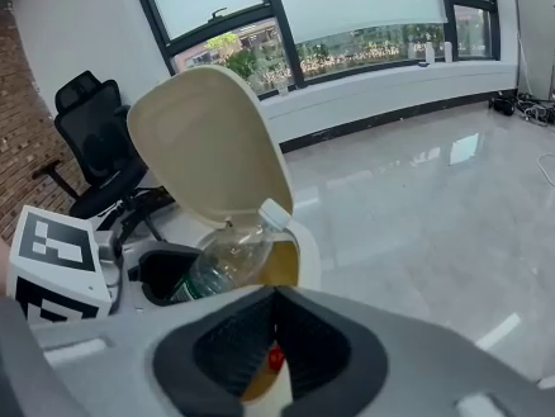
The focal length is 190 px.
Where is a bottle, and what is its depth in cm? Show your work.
Position in the image: (235, 254)
Endpoints: (211, 241), (258, 274)
Span in the image = √((258 − 211)² + (274 − 241)²) = 57 px
Physical span ≈ 5.6 cm
Distance from the camera = focal length × physical span / span in the image = 190 × 5.6 / 57 = 18.7 cm
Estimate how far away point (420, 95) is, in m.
1.190
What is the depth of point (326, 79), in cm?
135.0
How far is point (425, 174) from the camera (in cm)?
81.1
